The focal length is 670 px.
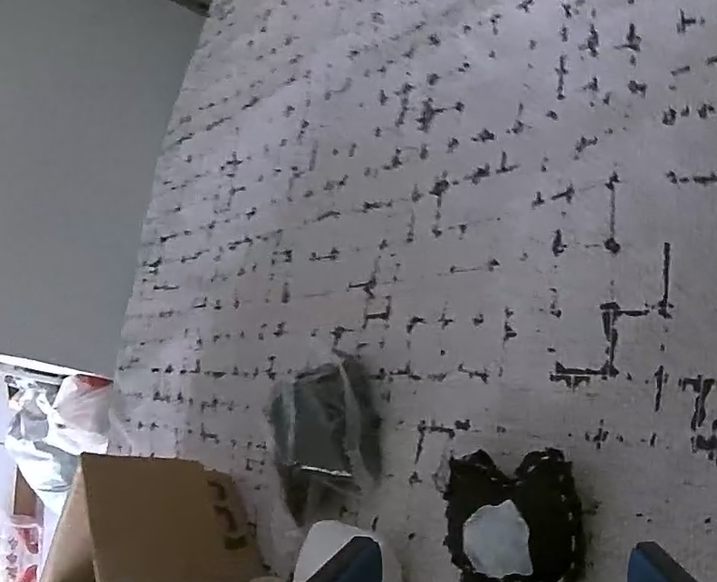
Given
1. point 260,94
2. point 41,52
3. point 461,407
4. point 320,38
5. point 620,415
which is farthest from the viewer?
point 41,52

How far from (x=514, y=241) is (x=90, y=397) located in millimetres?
1393

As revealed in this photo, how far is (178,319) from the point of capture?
1.604ft

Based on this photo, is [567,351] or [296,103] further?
[296,103]

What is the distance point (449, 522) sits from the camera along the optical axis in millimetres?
224

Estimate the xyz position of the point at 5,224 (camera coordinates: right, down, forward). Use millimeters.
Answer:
(-766, -166, 1315)

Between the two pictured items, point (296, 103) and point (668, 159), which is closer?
point (668, 159)

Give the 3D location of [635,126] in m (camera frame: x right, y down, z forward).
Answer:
(0.093, -0.060, 0.217)

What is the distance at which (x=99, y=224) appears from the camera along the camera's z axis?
145.4cm

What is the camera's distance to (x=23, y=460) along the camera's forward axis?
5.114 ft

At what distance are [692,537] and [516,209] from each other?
0.455 ft

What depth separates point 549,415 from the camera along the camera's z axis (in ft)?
0.708

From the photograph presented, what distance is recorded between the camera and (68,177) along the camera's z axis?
1.406 m

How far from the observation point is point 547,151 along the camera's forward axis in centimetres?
25.0

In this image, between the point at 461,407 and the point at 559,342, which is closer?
the point at 559,342

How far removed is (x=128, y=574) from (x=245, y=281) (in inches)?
7.73

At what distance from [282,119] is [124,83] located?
123.1 cm

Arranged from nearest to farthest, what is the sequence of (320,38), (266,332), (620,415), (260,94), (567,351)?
(620,415) < (567,351) < (266,332) < (320,38) < (260,94)

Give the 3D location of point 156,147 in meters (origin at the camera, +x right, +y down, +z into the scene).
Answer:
(-0.490, -0.348, 1.545)

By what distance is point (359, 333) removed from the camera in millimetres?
319

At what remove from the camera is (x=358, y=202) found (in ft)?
1.148

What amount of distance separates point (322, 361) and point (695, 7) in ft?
0.762

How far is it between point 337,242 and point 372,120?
68 mm
